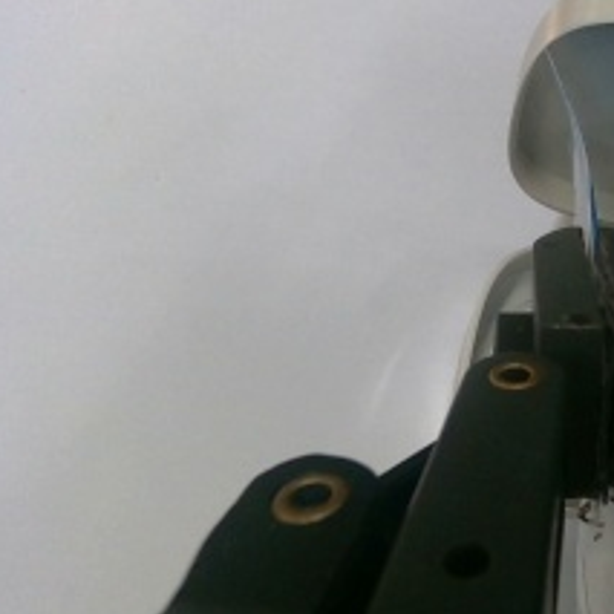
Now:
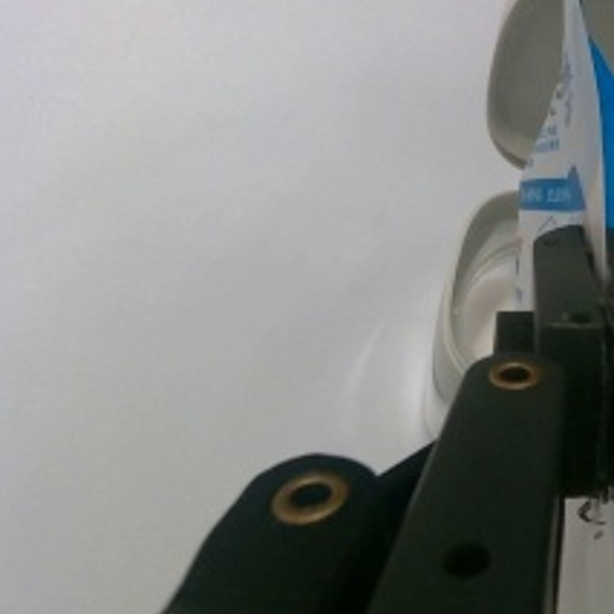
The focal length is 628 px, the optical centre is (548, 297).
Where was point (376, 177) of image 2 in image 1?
[396, 175]
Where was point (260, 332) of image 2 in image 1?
[273, 358]
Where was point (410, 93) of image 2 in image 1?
[434, 71]
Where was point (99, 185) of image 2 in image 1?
[98, 193]
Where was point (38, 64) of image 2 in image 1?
[27, 51]
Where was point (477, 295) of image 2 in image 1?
hidden
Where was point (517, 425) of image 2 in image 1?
on the gripper
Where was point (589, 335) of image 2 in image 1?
on the gripper
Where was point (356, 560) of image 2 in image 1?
on the gripper
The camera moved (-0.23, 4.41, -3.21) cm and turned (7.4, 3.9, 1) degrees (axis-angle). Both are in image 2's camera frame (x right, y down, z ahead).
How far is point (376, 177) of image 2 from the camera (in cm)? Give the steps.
In image 1: (396, 175)
Lens distortion: small
Corrected for the turn = (396, 175) rotated by (-7.4, -3.9, -1) degrees = (351, 259)
Shift in y = 259 - 177 = 82 px
Pixels from centre = 259 - 297 = -38 px
Depth = (focal length * move down - pixels from centre * move ahead) / shift = (628 * 4.41 - (-38) * (-3.21)) / 82 = (2769.48 - 121.98) / 82 = 2647.5 / 82 = 32.3 cm
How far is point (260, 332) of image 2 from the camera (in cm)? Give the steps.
In image 1: (273, 358)
Lens distortion: small
Corrected for the turn = (273, 358) rotated by (-7.4, -3.9, -1) degrees = (215, 450)
Shift in y = 450 - 332 = 118 px
Pixels from centre = 450 - 297 = 153 px
Depth = (focal length * move down - pixels from centre * move ahead) / shift = (628 * 4.41 - 153 * (-3.21)) / 118 = (2769.48 - (-491.13)) / 118 = 3260.61 / 118 = 27.6 cm
